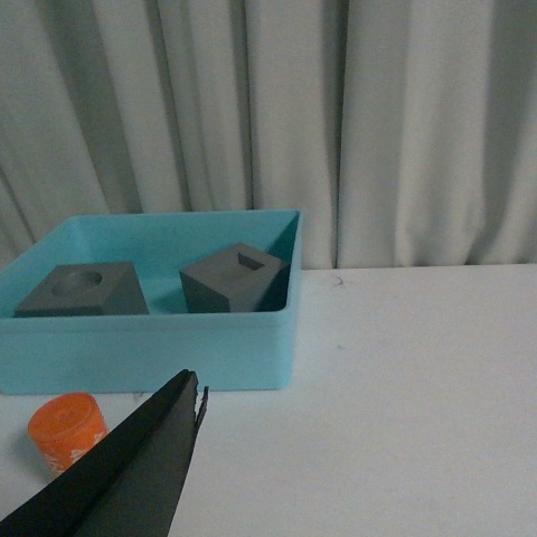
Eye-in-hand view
Report the depth value at the orange cylinder. (in inches)
Maybe 12.4 inches.
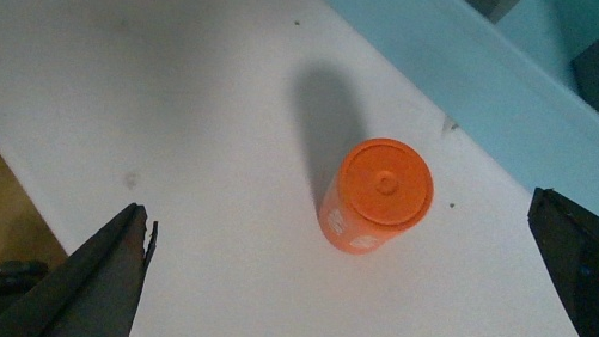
Report the depth value at the blue box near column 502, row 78. (in inches)
Maybe 9.9 inches.
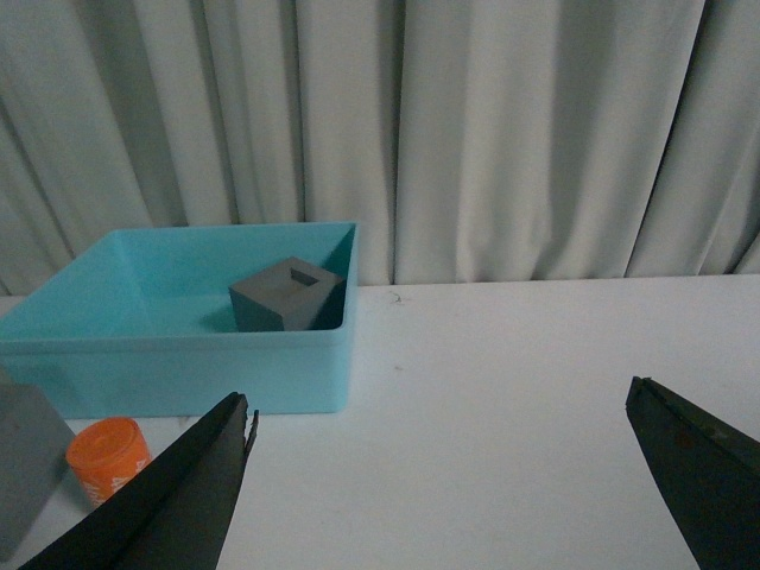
Report the depth value at the orange cylinder. (in inches)
Maybe 12.4 inches.
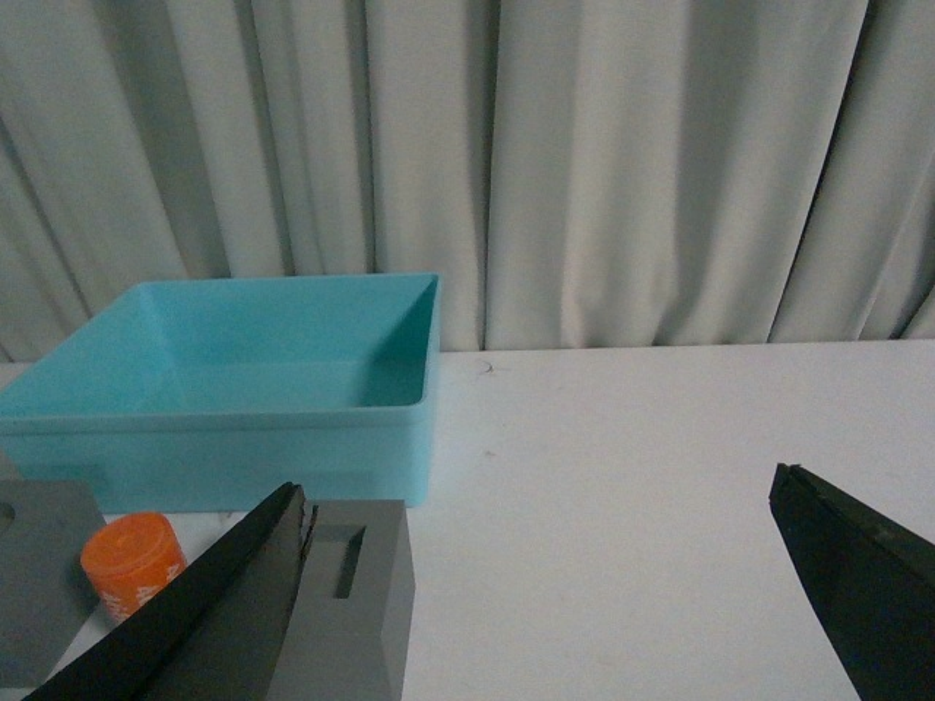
Report the depth value at the orange cylinder. (in inches)
Maybe 12.4 inches.
